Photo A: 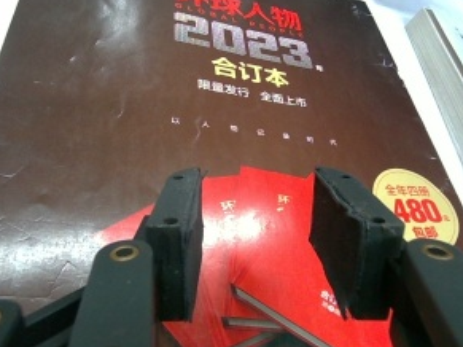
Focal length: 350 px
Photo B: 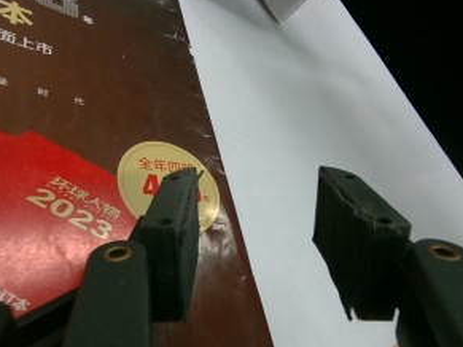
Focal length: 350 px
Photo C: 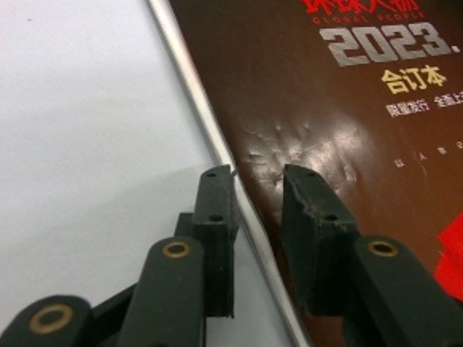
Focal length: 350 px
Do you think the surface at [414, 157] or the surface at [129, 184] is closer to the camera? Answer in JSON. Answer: {"estimate": "surface at [129, 184]"}
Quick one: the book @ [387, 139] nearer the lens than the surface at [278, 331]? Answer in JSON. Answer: {"estimate": false}
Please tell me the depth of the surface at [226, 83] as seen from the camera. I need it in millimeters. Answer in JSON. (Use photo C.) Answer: {"estimate_mm": 127}
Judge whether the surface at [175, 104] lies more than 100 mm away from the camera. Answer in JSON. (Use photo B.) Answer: {"estimate": true}
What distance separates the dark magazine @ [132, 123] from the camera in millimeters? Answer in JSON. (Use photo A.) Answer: {"estimate_mm": 137}
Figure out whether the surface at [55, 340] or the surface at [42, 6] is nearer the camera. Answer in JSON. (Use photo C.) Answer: {"estimate": "surface at [55, 340]"}
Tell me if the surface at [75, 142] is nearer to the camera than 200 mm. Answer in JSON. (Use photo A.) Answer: {"estimate": true}
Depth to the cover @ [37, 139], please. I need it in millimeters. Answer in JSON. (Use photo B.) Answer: {"estimate_mm": 114}
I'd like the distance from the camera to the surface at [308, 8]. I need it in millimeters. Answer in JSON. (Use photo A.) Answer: {"estimate_mm": 225}
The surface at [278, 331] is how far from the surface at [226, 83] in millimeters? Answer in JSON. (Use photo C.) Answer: {"estimate_mm": 84}
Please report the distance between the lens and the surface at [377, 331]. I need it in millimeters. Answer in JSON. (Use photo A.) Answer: {"estimate_mm": 125}
